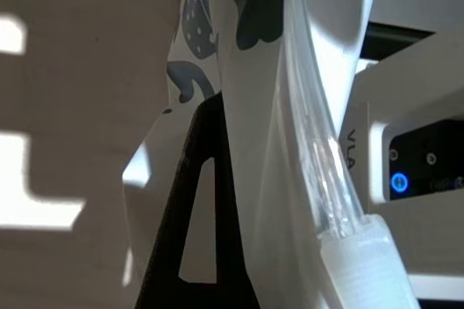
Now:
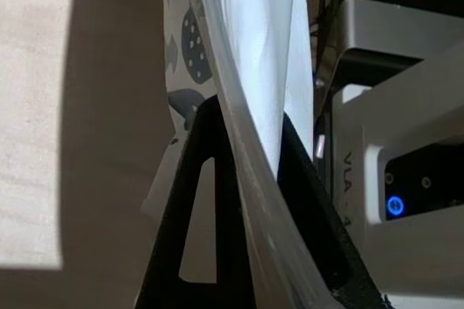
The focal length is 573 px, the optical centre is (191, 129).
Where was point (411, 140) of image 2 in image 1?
[418, 116]
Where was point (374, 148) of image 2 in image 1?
[379, 125]
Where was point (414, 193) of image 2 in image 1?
[419, 171]
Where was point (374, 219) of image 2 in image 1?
[378, 197]
